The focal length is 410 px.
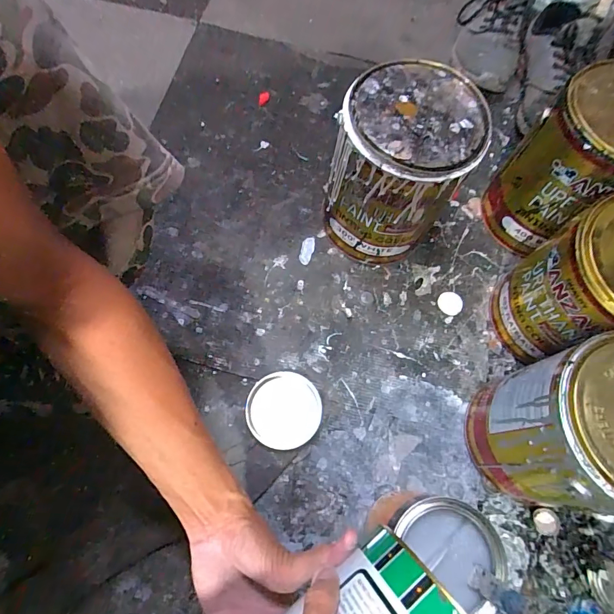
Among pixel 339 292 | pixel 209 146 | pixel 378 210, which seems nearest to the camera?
pixel 378 210

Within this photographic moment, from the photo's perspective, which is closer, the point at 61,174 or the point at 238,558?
the point at 61,174

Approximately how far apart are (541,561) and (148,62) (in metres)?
0.98

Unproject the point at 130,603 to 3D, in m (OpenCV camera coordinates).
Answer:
(-0.196, 0.329, 0.449)

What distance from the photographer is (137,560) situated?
463mm

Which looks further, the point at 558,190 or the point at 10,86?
the point at 558,190

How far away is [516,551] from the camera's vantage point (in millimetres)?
500

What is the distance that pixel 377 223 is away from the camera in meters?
0.51

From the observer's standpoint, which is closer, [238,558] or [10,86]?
[10,86]

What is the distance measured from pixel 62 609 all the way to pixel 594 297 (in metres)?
0.65

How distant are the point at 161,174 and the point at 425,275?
1.377ft

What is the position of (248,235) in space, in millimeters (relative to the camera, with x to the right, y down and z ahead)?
(-90, -109, 620)

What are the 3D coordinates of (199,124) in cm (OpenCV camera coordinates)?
(-18.3, -30.9, 68.7)

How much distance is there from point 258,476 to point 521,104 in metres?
0.73

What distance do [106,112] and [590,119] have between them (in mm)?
511

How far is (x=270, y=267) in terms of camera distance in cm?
60.1

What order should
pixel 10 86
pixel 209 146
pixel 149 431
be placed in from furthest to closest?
pixel 209 146 > pixel 149 431 > pixel 10 86

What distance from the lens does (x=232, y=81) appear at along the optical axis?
0.72 metres

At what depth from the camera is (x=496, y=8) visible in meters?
0.72

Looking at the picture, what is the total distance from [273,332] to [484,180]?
0.45 m

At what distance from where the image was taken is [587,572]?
48.6 cm

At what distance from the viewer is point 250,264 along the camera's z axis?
0.60 metres

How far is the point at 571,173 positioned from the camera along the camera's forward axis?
1.593 feet
